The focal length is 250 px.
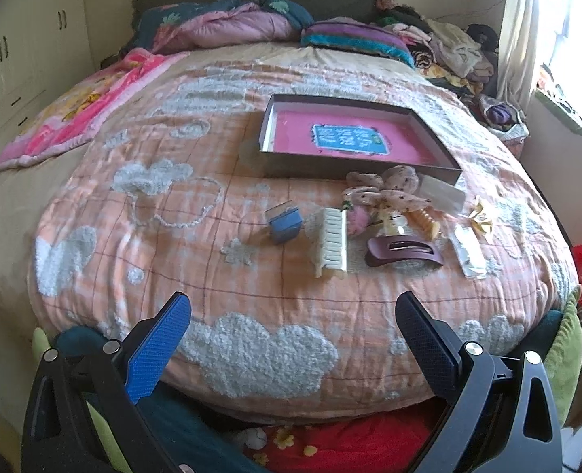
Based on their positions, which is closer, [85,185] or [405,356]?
[405,356]

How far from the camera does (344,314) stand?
226mm

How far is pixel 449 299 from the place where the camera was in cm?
23.1

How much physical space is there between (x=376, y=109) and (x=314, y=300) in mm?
419

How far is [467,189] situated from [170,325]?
1.439 feet

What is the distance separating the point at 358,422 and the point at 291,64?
91.4cm

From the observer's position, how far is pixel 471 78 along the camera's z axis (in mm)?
1176

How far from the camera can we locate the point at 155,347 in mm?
76

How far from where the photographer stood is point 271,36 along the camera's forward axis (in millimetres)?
1034

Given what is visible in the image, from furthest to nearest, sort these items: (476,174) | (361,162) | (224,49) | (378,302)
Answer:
(224,49)
(476,174)
(361,162)
(378,302)

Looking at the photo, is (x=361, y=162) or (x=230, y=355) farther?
(x=361, y=162)

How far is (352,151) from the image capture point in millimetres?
369

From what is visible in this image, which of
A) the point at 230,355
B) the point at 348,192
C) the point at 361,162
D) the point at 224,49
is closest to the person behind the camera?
the point at 230,355

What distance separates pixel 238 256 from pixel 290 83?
20.52 inches

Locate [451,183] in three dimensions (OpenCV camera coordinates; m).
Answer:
(0.250, -0.080, 0.322)

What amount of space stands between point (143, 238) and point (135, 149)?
0.717ft

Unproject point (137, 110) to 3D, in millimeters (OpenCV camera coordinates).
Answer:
(-388, -314, 482)

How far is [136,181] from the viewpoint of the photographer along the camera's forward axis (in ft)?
1.017

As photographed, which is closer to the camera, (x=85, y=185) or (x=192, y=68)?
(x=85, y=185)

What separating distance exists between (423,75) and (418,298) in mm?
1726

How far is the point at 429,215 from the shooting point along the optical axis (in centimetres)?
30.0

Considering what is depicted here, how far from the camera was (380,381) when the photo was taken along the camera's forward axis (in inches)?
8.33

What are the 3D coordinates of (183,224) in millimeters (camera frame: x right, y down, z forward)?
(-124, -13, 268)
